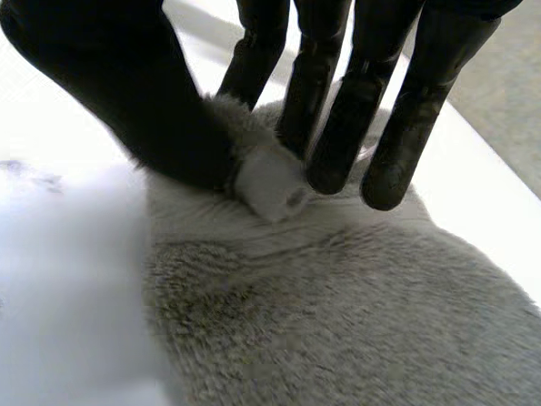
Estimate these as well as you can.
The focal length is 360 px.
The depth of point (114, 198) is 6 inches.
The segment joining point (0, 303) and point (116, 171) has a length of 3 inches.
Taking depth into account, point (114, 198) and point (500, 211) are 18 inches apart.
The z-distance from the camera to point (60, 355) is 4 inches.
